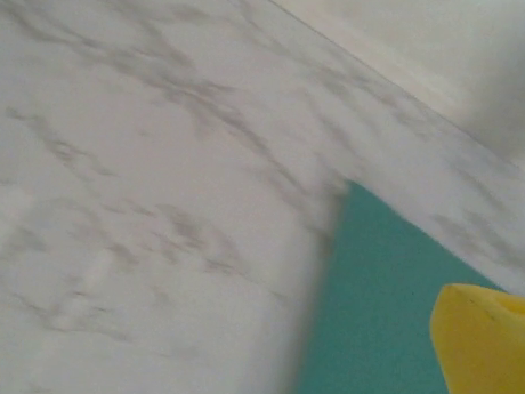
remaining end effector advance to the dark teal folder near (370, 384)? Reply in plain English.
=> Along the tool axis, the dark teal folder near (370, 384) sits beyond the tool tip by 15.6 cm.
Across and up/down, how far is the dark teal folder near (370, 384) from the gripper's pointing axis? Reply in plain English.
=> The in-plane displacement from the gripper axis to the dark teal folder near (370, 384) amounts to 12.9 cm right and 25.5 cm down.
